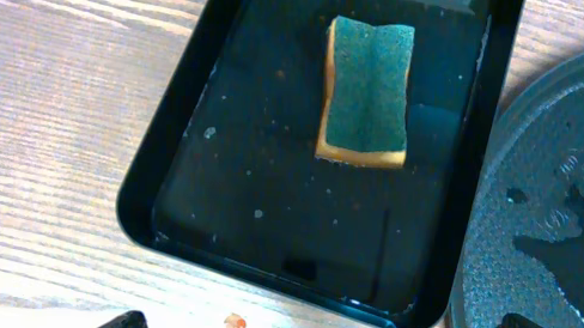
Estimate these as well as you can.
Along its longest axis, how long is the sponge at (363, 135)? [mm]
About 90 mm

What width must the gripper clear to close on the sponge at (363, 135)? [mm]
About 50 mm

